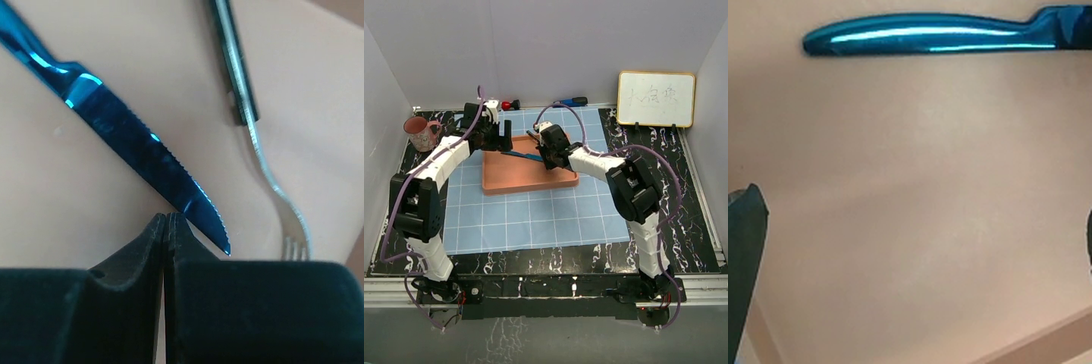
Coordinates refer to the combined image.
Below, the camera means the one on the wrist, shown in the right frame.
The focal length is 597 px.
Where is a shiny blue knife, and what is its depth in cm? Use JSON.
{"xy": [1030, 32], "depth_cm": 25.2}
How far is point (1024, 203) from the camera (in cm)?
26.4
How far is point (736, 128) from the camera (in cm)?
24.0
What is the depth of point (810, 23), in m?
0.24
